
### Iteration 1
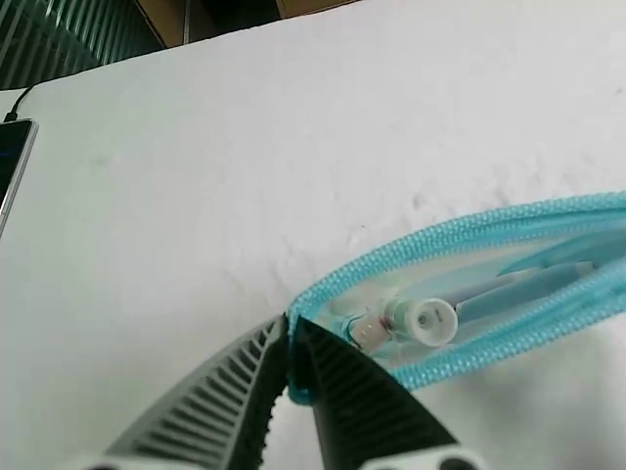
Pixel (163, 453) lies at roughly 77 mm from the camera.
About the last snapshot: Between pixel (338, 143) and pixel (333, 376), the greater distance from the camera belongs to pixel (338, 143).
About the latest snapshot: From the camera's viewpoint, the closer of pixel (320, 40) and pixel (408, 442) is pixel (408, 442).

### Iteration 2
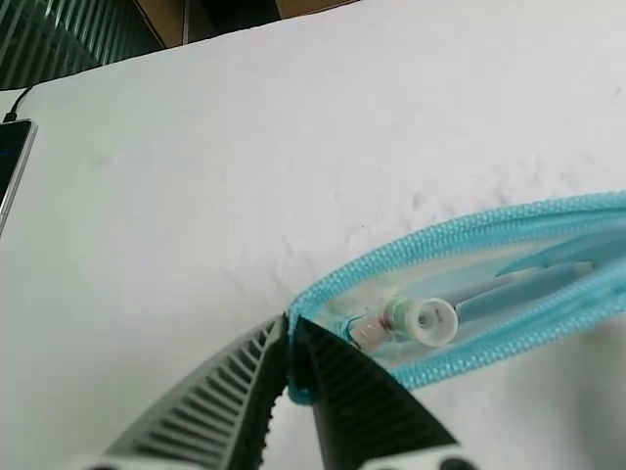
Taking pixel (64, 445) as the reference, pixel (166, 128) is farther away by 47 mm.

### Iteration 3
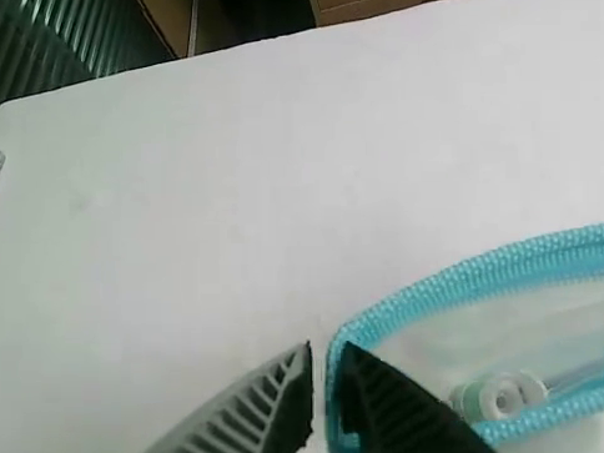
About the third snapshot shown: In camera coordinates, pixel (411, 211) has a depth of 337 mm.
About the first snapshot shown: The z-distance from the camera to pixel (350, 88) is 332 mm.
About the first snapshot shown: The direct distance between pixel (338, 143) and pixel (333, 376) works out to 240 mm.
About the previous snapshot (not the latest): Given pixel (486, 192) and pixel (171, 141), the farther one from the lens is pixel (171, 141).
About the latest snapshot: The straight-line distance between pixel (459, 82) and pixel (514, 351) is 174 mm.
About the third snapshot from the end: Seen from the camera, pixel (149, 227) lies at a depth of 333 mm.
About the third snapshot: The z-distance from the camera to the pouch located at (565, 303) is 290 mm.
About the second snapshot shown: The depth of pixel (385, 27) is 339 mm.
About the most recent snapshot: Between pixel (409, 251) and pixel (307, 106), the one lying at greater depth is pixel (307, 106).
